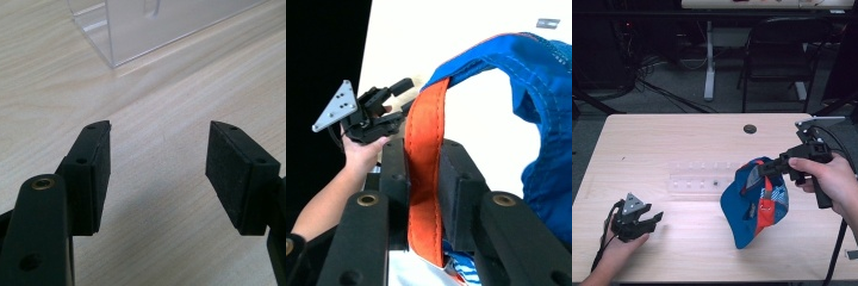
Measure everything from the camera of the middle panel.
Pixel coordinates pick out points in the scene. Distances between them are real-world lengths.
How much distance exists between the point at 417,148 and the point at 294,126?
127.9cm

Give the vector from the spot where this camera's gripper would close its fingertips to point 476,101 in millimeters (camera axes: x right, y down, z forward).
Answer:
(73, -67, 278)

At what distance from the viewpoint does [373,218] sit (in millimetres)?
63

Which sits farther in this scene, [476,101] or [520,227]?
[476,101]

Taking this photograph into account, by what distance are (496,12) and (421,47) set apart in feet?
0.490

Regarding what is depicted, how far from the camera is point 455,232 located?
0.267 feet

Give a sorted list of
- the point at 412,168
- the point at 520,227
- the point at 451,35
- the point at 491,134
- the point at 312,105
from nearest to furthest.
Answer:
the point at 520,227, the point at 412,168, the point at 491,134, the point at 451,35, the point at 312,105

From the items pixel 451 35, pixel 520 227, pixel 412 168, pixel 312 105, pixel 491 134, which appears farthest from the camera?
pixel 312 105

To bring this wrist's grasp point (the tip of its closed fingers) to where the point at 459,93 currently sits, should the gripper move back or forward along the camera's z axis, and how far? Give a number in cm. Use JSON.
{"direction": "forward", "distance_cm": 29.9}

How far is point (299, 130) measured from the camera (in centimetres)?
122.2

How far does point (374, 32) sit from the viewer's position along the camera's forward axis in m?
0.583

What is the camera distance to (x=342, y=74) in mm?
1257

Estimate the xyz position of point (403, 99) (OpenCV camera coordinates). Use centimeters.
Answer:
(-5.2, -8.6, 50.9)

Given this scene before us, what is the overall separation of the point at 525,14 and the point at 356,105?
260mm

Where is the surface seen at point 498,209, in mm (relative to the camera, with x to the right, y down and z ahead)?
(18, 17, 70)

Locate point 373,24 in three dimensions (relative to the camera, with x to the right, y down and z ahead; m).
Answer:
(-0.128, -0.274, 0.585)

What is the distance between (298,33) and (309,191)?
82.1cm

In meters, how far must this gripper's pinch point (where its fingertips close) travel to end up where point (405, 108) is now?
0.303

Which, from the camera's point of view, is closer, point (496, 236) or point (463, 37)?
point (496, 236)

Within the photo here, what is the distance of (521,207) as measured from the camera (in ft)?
0.232

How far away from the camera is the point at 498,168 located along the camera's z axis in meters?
0.365

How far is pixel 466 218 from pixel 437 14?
0.438 meters

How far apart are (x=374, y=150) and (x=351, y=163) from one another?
58mm

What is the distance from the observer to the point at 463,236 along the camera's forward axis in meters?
0.082

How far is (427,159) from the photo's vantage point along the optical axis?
0.342 feet

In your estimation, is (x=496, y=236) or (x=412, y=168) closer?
(x=496, y=236)

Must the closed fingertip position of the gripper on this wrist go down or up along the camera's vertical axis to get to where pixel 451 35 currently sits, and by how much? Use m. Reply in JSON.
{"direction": "up", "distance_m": 0.181}
